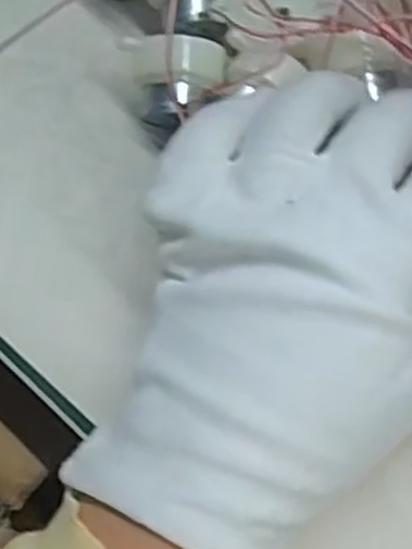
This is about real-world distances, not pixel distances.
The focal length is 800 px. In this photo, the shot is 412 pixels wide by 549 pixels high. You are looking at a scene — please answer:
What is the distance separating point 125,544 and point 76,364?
0.268ft

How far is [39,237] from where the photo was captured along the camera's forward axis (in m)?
0.288

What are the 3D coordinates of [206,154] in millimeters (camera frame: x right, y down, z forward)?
(0, -35, 240)

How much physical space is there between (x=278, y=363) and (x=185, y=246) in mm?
43

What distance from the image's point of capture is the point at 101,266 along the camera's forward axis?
0.288 m

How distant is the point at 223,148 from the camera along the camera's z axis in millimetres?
241

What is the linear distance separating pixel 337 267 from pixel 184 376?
5.0 centimetres

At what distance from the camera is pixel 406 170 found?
9.51 inches

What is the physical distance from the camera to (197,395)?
0.214 meters

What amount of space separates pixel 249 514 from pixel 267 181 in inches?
3.66

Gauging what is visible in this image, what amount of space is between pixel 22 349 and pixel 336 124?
127 mm

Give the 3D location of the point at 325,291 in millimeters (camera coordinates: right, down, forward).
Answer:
(31, 5, 212)

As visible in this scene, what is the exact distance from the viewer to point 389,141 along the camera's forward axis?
0.245 m

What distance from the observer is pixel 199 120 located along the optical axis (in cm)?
24.7

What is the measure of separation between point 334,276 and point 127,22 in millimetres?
157

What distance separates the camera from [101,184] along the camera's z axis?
0.297 metres

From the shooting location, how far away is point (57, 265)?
11.23 inches

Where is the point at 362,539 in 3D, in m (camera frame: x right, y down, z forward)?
(0.050, 0.085, 0.253)
